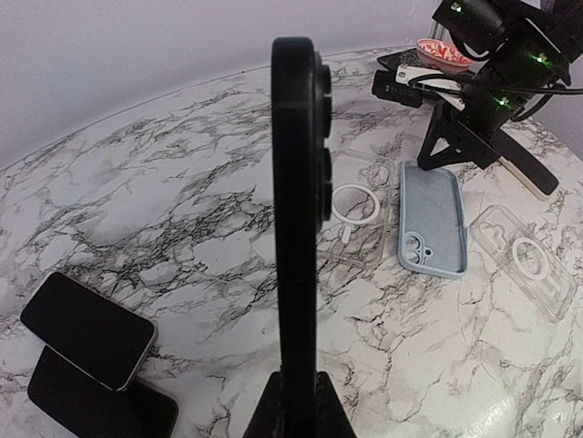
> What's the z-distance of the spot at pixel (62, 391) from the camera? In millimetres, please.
185 millimetres
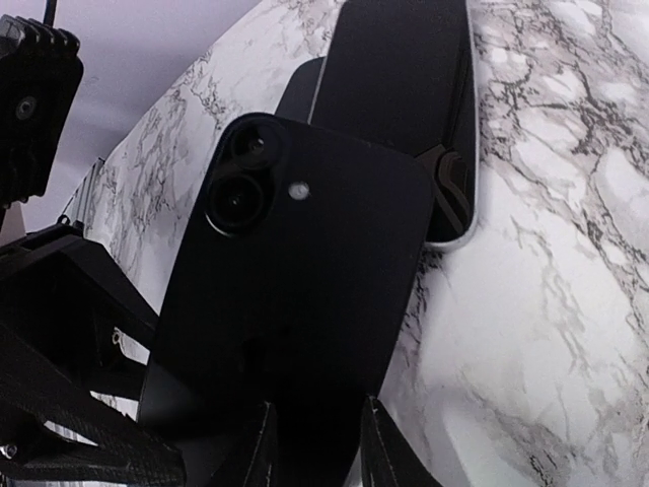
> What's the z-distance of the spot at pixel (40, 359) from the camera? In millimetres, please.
70 millimetres
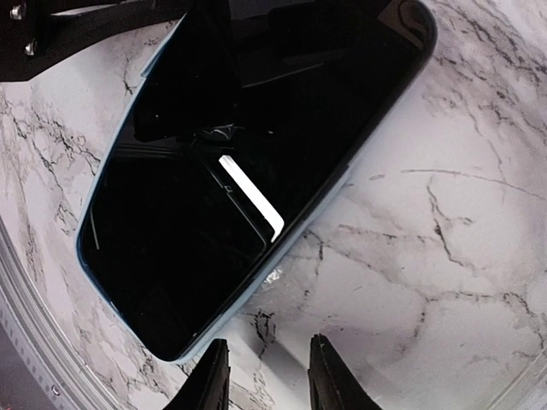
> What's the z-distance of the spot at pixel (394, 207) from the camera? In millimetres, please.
84 millimetres
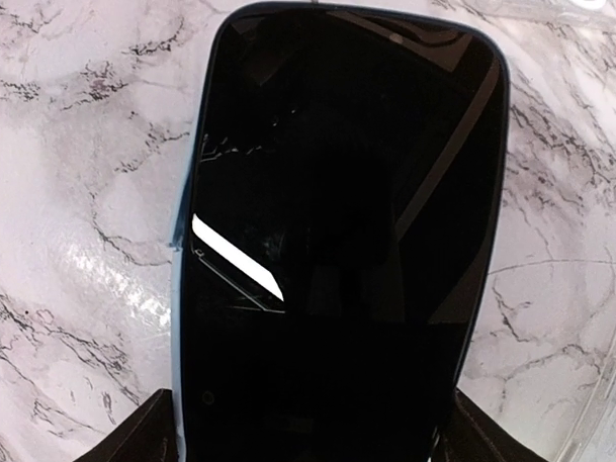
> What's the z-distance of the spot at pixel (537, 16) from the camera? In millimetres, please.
97 millimetres
